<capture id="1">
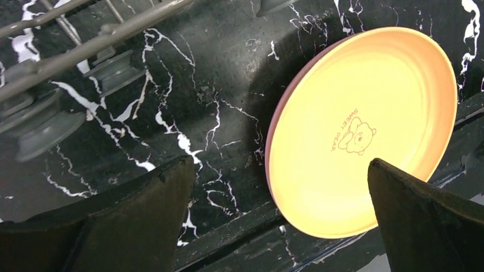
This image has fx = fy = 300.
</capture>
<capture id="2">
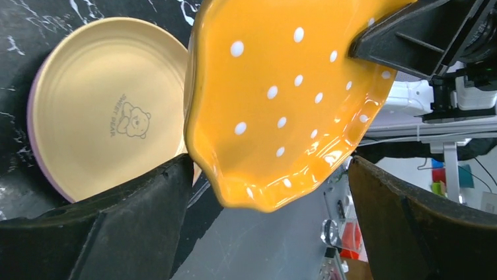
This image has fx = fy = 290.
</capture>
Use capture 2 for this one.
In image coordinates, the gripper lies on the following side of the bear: right.
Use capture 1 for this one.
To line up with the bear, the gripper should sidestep right.
